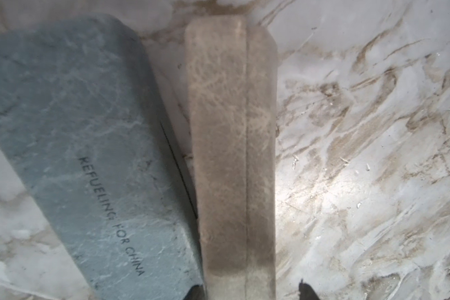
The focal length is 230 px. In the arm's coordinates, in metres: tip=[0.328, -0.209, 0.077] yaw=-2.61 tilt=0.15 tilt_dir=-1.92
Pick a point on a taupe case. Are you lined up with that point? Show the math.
Taupe case: pixel (231, 166)
Where the gripper would land: (252, 295)
Gap right in the picture ≈ -0.007 m
Gap up in the picture ≈ 0.055 m
Picture right, in the arm's axes = (cos(yaw), sin(yaw)) = (cos(-2.61), sin(-2.61)) = (-0.862, -0.507)
Picture up, in the arm's axes = (-sin(yaw), cos(yaw)) = (0.507, -0.862)
Move = gap right × picture right + gap up × picture up = -0.007 × (-0.862, -0.507) + 0.055 × (0.507, -0.862) = (0.034, -0.044) m
New position = tip + move = (0.328, -0.209) + (0.034, -0.044) = (0.362, -0.253) m
Length of the move = √(0.034² + (-0.044)²) = 0.056 m
Lined up (within 0.02 m)? 0.056 ≥ 0.02, so no
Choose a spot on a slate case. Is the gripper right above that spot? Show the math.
Slate case: pixel (72, 152)
Where the gripper would land: (252, 295)
Gap right in the picture ≈ -0.075 m
Gap up in the picture ≈ 0.052 m
Picture right, in the arm's axes = (cos(yaw), sin(yaw)) = (cos(-2.61), sin(-2.61)) = (-0.862, -0.507)
Picture up, in the arm's axes = (-sin(yaw), cos(yaw)) = (0.507, -0.862)
Move = gap right × picture right + gap up × picture up = -0.075 × (-0.862, -0.507) + 0.052 × (0.507, -0.862) = (0.091, -0.007) m
New position = tip + move = (0.328, -0.209) + (0.091, -0.007) = (0.419, -0.216) m
Length of the move = √(0.091² + (-0.007)²) = 0.091 m
Lined up (within 0.02 m)? 0.091 ≥ 0.02, so no
